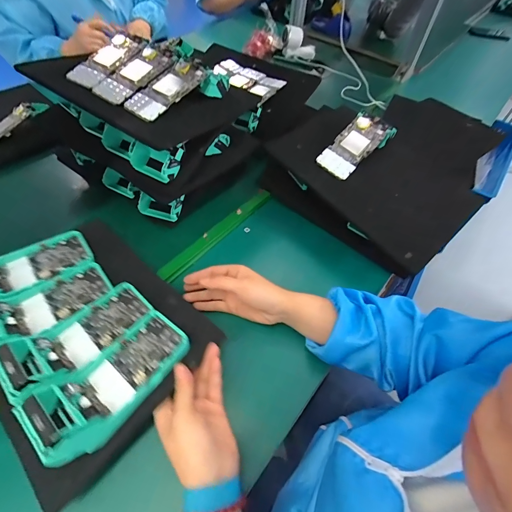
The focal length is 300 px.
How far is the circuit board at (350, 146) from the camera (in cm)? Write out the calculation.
Endpoints: (380, 119), (328, 172)
Physical size: about 13.7 cm
Size in pixels = sqrt((380 - 328)^2 + (172 - 119)^2) = 74 px
Distance from the camera = focal length * physical size / size in pixels = 300 * 13.7 / 74 = 55.5 cm
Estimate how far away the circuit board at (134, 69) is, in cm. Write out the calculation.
Endpoints: (100, 97), (170, 44)
Physical size: about 14.3 cm
Size in pixels = sqrt((170 - 100)^2 + (97 - 44)^2) = 88 px
Distance from the camera = focal length * physical size / size in pixels = 300 * 14.3 / 88 = 48.8 cm
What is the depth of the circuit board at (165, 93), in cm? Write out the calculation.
Endpoints: (134, 115), (200, 63)
Physical size: about 13.0 cm
Size in pixels = sqrt((200 - 134)^2 + (115 - 63)^2) = 84 px
Distance from the camera = focal length * physical size / size in pixels = 300 * 13.0 / 84 = 46.4 cm
